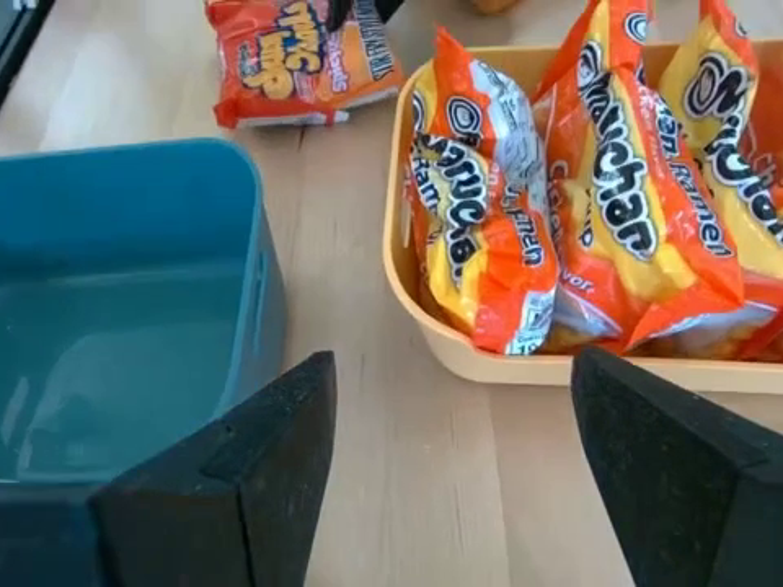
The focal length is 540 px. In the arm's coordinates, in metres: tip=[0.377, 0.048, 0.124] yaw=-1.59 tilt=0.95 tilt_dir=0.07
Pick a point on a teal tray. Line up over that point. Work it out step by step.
Teal tray: pixel (74, 172)
Where the gripper would land: (460, 516)
Error right in the picture ≈ -0.160 m
Error up in the picture ≈ 0.131 m
Picture right, in the arm's axes = (cos(yaw), sin(yaw)) = (cos(-1.59), sin(-1.59)) = (-0.019, -1.000)
Picture up, in the arm's axes = (-sin(yaw), cos(yaw)) = (1.000, -0.019)
Move = error right × picture right + error up × picture up = -0.160 × (-0.019, -1.000) + 0.131 × (1.000, -0.019) = (0.134, 0.158) m
New position = tip + move = (0.377, 0.048) + (0.134, 0.158) = (0.511, 0.206) m
Distance to move = √(0.134² + 0.158²) = 0.207 m
Lined up to begin with (within 0.02 m)? 0.207 ≥ 0.02, so no
